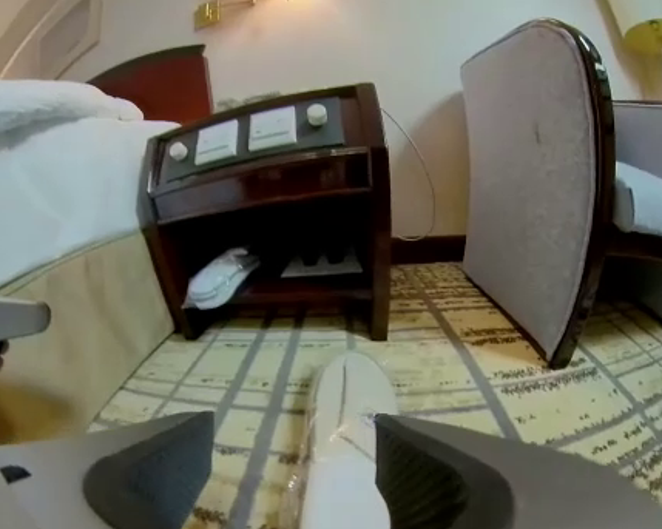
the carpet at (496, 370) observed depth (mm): 359
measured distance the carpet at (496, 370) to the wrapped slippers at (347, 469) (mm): 336
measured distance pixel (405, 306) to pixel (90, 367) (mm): 726
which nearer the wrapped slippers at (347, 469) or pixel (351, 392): wrapped slippers at (347, 469)
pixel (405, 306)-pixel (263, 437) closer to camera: pixel (263, 437)
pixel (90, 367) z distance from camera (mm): 253
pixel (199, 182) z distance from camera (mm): 401
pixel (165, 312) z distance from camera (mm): 488
